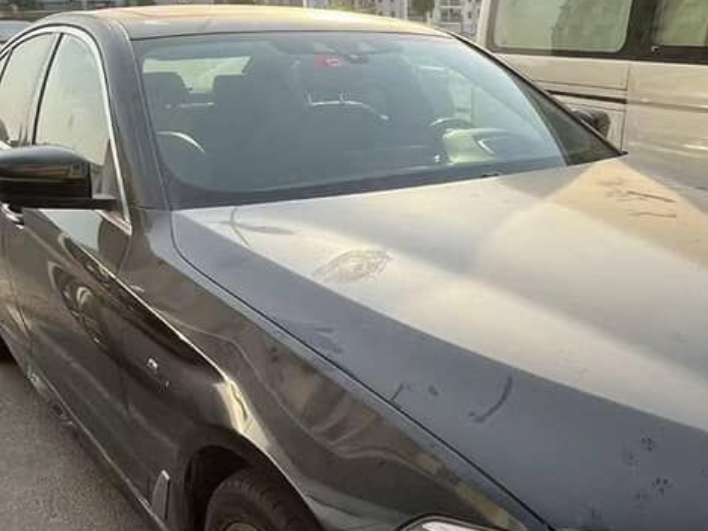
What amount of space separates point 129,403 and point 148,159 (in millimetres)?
619

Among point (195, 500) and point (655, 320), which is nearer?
point (655, 320)

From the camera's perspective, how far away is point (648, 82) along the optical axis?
13.8 ft

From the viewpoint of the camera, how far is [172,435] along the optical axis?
79.3 inches

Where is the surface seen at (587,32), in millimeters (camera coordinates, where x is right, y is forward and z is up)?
(1251, 4709, 1238)

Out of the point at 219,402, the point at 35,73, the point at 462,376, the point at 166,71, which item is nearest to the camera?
the point at 462,376

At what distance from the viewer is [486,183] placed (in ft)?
7.99

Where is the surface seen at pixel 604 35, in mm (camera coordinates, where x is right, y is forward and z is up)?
(1301, 4568, 1189)

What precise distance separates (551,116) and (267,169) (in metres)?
1.16

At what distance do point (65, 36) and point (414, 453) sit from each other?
2.35m

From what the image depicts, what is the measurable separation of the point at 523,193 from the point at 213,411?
1.04m

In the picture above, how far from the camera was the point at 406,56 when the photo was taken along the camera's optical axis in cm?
306

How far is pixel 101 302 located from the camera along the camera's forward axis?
240cm

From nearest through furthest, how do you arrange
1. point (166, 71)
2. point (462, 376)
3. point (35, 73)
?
point (462, 376) → point (166, 71) → point (35, 73)

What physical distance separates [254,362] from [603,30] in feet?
11.6

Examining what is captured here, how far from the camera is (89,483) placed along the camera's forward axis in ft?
10.8

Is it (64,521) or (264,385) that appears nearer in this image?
(264,385)

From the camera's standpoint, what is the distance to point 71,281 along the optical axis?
8.61 ft

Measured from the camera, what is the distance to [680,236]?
6.56 ft

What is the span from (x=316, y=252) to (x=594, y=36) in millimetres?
3273

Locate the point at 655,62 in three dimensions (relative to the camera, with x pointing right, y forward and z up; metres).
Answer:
(1.45, 4.20, 0.98)

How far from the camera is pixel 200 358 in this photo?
1862 mm

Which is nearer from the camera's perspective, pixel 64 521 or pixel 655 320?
pixel 655 320
